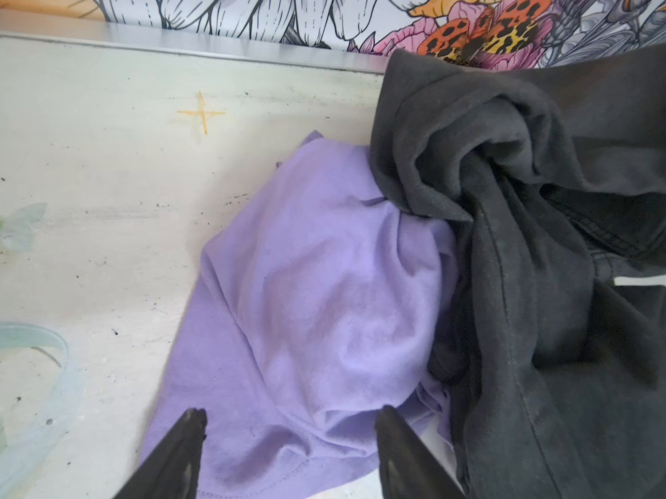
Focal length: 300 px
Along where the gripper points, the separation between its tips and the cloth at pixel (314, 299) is 8 centimetres.
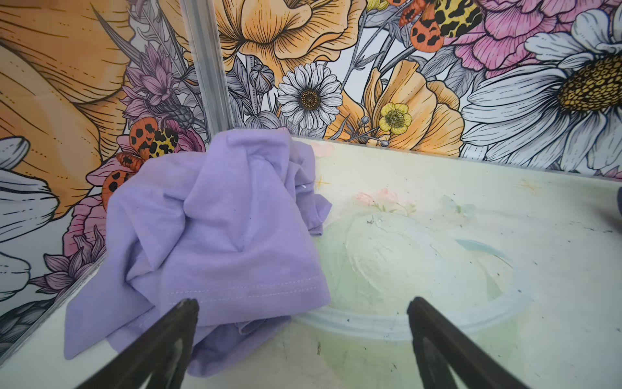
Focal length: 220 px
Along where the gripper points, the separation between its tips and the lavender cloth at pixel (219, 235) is 7 centimetres.
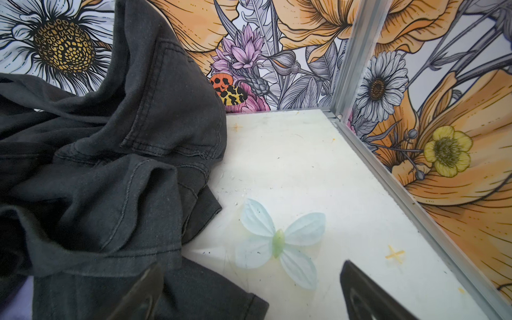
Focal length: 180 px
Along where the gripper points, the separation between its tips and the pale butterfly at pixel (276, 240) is 9 centimetres.
